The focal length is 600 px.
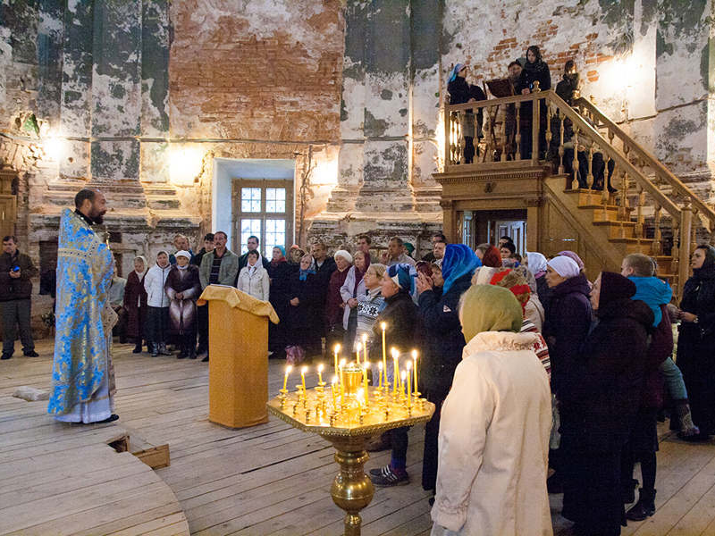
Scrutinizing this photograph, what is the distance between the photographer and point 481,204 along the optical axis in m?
7.89

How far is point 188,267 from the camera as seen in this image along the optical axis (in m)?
8.34

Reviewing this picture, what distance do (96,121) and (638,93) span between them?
862cm

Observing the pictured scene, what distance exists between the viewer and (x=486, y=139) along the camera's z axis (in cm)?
789

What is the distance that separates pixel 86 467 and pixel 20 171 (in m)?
7.84

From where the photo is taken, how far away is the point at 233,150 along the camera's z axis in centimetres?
1059

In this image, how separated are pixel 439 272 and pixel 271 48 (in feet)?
25.4

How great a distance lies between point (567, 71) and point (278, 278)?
15.9 feet

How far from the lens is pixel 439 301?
12.4 feet

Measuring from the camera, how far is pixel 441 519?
7.24 ft

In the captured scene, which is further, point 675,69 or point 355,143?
point 355,143

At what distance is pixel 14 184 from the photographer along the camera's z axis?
994 cm

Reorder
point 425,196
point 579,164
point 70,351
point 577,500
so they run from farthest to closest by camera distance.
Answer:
point 425,196, point 579,164, point 70,351, point 577,500

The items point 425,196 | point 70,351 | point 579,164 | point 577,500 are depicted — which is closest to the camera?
point 577,500

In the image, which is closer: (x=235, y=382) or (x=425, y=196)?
(x=235, y=382)

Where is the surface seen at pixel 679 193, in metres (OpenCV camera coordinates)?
(3.69, -0.85, 6.77)

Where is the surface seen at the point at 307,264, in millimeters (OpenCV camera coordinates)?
(-662, -41, 7894)

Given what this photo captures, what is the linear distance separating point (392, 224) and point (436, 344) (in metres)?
6.19

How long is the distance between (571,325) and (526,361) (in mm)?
1432

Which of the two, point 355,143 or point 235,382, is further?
point 355,143

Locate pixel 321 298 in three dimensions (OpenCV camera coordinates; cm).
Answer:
(-47, 40, 782)

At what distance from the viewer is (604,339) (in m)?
3.17

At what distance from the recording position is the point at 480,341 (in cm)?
232
